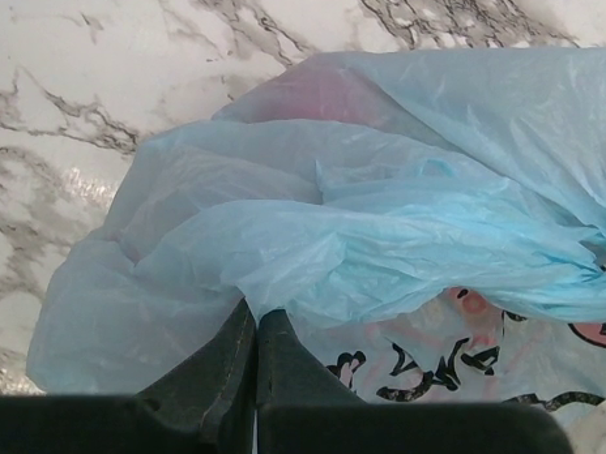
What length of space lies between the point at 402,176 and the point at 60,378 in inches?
5.54

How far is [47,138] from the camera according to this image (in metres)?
0.282

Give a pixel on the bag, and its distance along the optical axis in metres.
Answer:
(410, 178), 0.190 metres

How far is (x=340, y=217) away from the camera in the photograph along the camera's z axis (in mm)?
160

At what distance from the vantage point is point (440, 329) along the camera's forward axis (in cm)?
21.8

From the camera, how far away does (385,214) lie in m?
0.172

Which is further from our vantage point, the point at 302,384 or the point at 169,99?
the point at 169,99

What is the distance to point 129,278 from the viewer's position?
165mm

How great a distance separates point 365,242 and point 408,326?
0.211 ft

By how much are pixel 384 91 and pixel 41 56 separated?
0.648 ft

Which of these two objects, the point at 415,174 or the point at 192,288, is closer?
the point at 192,288

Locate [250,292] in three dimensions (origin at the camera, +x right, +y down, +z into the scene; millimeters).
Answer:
(-14, 18, 139)

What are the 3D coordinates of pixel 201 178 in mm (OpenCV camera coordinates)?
(-35, -17, 176)

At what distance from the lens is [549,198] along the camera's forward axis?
0.211m

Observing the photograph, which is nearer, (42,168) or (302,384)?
(302,384)

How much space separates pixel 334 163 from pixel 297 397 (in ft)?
0.409

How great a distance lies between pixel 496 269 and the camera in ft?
0.605

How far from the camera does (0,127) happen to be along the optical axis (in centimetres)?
27.6
